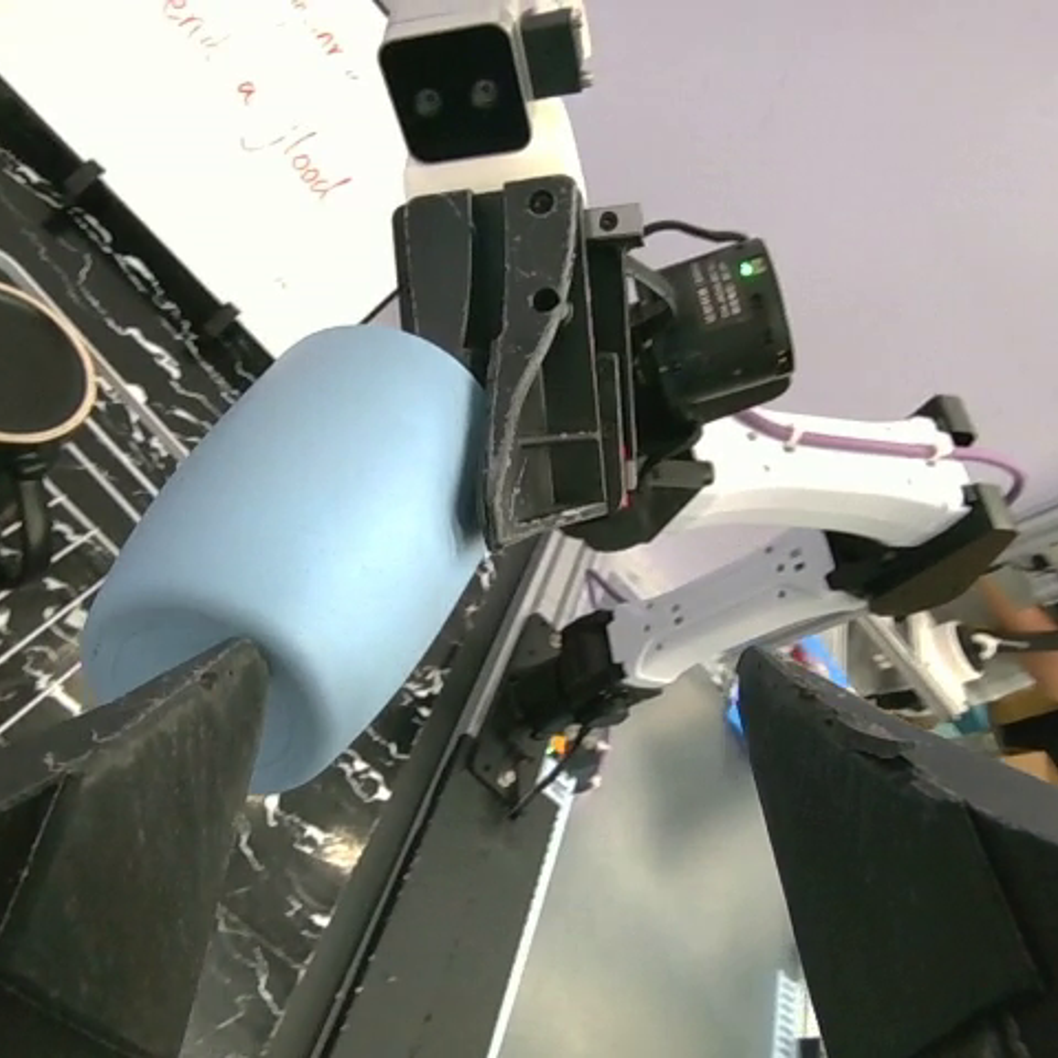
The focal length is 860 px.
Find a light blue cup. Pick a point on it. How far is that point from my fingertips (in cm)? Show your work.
Where the fingertips would meet: at (503, 648), depth ~ 14.9 cm
Light blue cup: at (314, 534), depth ~ 16.4 cm
Ahead = object depth - fingertip depth = 16.4 - 14.9 = 1.5 cm
Right of the fingertips ~ -3.6 cm
Down from the fingertips ~ -2.0 cm
Distance = sqrt(ahead**2 + right**2 + down**2) = sqrt(1.5**2 + (-3.6)**2 + (-2.0)**2) = 4.4 cm
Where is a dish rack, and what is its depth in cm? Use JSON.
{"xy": [5, 649], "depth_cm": 51.3}
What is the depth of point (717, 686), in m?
1.072
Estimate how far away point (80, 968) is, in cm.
8.4
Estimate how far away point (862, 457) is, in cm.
46.6
